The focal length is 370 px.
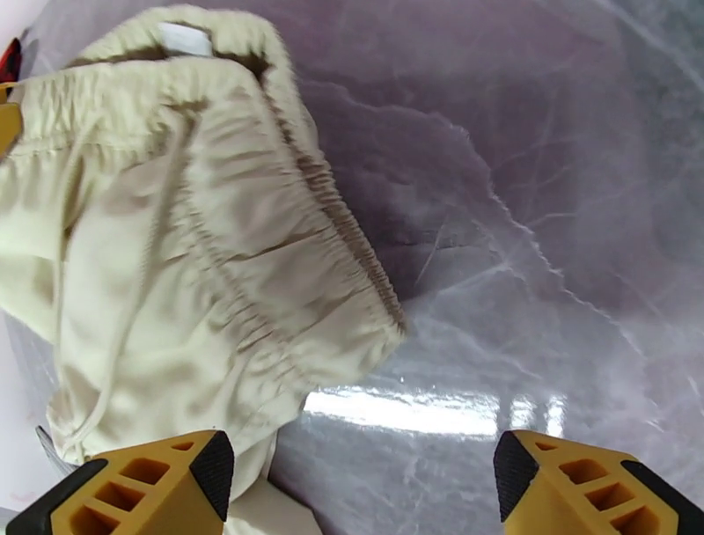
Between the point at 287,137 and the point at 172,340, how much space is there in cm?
8.1

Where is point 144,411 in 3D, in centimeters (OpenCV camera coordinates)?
(-9.2, 6.0, 12.7)

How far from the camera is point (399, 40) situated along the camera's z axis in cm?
12.4

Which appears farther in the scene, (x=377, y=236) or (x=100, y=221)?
(x=377, y=236)

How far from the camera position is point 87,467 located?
0.056m

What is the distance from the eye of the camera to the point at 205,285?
0.362 ft

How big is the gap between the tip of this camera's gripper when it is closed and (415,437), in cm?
7.3

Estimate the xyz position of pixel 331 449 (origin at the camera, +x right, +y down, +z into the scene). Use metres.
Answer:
(-0.016, 0.091, 0.172)

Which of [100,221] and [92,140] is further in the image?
[92,140]

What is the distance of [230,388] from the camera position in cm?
12.3

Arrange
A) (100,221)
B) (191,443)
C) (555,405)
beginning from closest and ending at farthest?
(191,443), (100,221), (555,405)

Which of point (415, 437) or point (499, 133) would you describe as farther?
point (415, 437)

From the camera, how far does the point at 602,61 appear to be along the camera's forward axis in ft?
0.323

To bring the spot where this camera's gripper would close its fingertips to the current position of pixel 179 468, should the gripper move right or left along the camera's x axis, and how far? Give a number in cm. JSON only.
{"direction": "left", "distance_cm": 4.3}

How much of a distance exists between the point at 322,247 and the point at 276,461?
14.3 cm

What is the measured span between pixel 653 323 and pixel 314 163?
0.460 feet

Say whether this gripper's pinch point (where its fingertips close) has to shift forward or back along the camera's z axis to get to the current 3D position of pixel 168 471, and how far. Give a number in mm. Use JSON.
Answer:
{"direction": "back", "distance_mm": 24}

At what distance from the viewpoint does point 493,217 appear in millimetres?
127

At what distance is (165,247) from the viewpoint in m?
0.106

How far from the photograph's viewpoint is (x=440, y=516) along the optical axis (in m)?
0.159

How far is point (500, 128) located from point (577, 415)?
0.393ft

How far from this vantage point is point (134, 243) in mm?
103

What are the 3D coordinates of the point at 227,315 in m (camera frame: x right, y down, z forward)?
(-0.043, 0.015, 0.114)

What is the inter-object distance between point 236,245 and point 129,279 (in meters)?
0.041

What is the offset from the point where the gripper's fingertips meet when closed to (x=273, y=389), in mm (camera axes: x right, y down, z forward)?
(-34, -6, 35)

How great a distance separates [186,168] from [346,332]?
0.074 m

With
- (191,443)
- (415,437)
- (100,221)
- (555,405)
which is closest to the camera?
(191,443)
